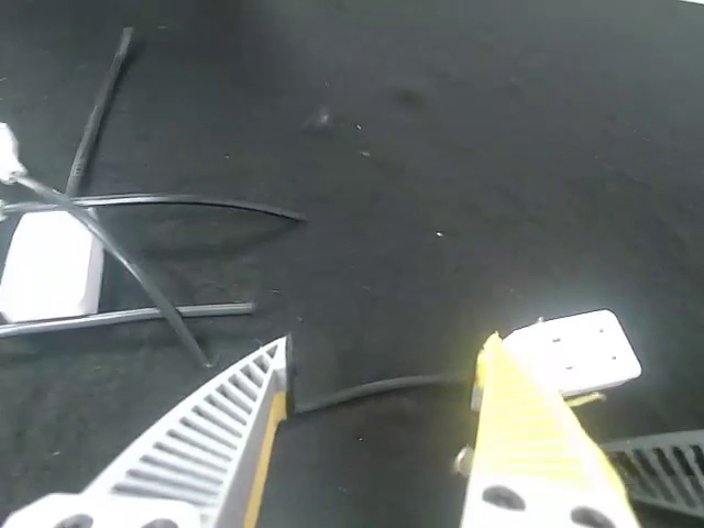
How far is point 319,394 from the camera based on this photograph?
0.673ft

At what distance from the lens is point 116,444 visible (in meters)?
0.185

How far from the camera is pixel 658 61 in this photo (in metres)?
0.380

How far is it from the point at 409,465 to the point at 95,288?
14.5 cm

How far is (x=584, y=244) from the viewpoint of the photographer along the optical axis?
275 mm

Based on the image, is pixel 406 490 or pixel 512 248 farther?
pixel 512 248

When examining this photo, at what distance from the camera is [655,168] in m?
0.318

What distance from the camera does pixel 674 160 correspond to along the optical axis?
326 mm

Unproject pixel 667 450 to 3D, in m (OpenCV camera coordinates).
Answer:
(0.082, 0.048, 0.125)

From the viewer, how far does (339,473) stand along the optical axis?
19.1 cm

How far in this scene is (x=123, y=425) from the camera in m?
0.189

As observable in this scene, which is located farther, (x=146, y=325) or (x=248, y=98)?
(x=248, y=98)

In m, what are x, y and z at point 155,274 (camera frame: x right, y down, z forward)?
(-0.082, 0.008, 0.224)

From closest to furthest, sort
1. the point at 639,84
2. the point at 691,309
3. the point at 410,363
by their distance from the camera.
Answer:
the point at 410,363, the point at 691,309, the point at 639,84

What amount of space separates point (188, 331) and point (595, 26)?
38.7 centimetres

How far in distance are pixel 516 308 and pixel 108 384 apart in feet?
0.605

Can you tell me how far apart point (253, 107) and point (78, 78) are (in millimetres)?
101

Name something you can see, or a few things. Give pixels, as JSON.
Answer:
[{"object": "thin black cable", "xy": [374, 387]}]
